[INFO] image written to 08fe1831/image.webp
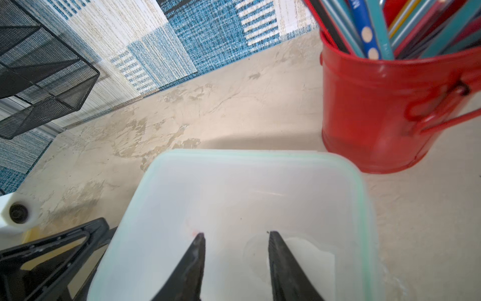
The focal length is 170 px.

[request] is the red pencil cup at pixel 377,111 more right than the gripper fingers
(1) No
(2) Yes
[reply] 2
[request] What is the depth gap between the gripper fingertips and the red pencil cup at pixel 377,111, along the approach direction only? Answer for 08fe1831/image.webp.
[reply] 2 inches
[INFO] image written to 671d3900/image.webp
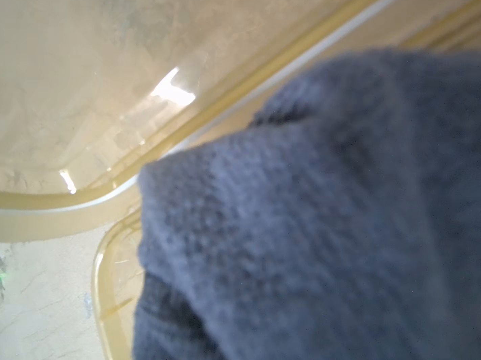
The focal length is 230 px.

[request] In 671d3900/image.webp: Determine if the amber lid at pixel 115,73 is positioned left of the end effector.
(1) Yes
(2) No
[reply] 1
